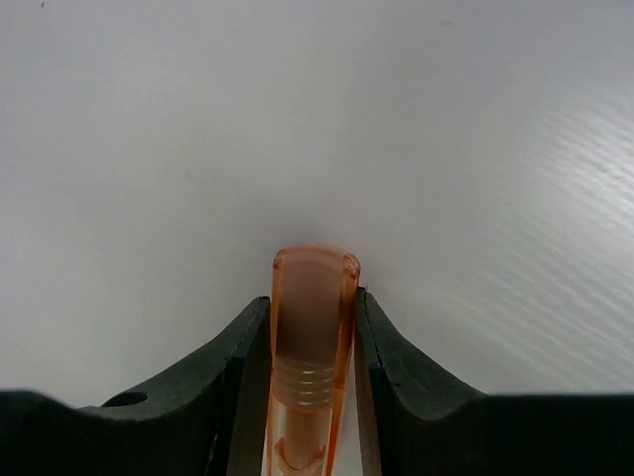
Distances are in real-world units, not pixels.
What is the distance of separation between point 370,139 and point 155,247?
86 millimetres

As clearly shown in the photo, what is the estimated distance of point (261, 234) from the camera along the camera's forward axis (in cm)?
16.6

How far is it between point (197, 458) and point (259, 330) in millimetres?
54

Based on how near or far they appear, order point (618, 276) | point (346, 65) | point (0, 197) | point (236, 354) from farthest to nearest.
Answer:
point (0, 197) → point (346, 65) → point (618, 276) → point (236, 354)

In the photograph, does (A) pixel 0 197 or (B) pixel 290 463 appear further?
(A) pixel 0 197

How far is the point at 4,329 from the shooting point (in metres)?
0.193

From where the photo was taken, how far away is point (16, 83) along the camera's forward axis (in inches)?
7.51

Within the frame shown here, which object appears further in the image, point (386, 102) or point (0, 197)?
point (0, 197)

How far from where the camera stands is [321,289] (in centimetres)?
13.8

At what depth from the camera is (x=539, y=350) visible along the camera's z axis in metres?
0.143

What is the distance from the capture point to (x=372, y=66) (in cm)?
15.6

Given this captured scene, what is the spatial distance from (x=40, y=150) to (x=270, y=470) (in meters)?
0.146

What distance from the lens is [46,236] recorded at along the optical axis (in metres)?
0.188

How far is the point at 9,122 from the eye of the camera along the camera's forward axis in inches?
7.55

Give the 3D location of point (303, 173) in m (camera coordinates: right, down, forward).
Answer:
(-0.004, -0.022, 0.162)

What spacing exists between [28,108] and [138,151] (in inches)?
2.05

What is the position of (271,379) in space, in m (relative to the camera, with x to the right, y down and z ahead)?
(-0.013, 0.042, 0.143)

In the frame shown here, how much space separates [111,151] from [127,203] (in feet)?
0.068

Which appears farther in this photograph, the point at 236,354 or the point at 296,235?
the point at 296,235

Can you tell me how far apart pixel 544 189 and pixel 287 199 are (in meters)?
0.081

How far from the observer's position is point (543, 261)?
0.143m

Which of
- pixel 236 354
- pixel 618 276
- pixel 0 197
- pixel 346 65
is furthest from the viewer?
pixel 0 197

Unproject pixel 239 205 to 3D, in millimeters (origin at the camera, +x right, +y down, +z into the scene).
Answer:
(-27, -11, 168)
